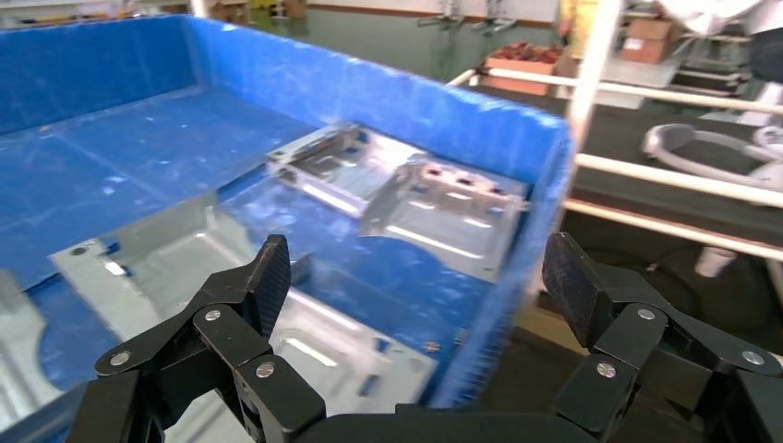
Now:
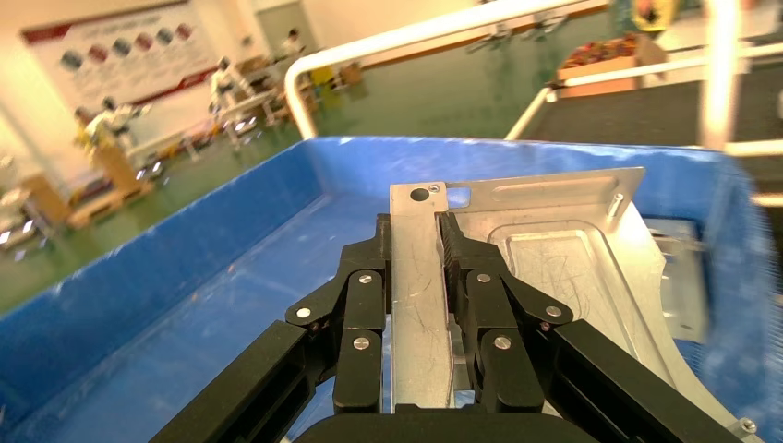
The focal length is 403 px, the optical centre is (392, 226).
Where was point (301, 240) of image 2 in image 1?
[150, 123]
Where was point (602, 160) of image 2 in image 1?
[468, 108]
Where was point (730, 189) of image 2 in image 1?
[558, 152]
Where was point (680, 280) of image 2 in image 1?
[500, 233]
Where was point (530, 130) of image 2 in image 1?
hidden
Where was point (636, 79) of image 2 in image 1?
[549, 87]
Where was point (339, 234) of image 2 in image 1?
[190, 125]
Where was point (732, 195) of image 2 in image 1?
[557, 157]
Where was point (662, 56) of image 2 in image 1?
[574, 71]
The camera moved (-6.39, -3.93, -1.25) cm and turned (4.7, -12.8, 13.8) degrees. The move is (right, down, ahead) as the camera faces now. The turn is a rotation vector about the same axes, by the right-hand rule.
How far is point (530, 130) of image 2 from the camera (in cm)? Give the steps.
In image 1: hidden, so can't triangulate
Depth by eye ~ 109.6 cm
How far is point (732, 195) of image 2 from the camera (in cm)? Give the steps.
In image 1: (557, 157)
Lens distortion: small
Corrected for the turn = (557, 157) rotated by (-4.7, 12.8, -13.8) degrees = (649, 131)
Shift in x = 649 - 732 = -83 px
Pixels from centre = 649 - 392 = 257 px
Depth = (focal length * move right - pixels from centre * move ahead) / shift = (403 * (-6.39) - 257 * (-1.25)) / (-83) = (-2575.17 - (-321.25)) / (-83) = -2253.92 / (-83) = 27.2 cm
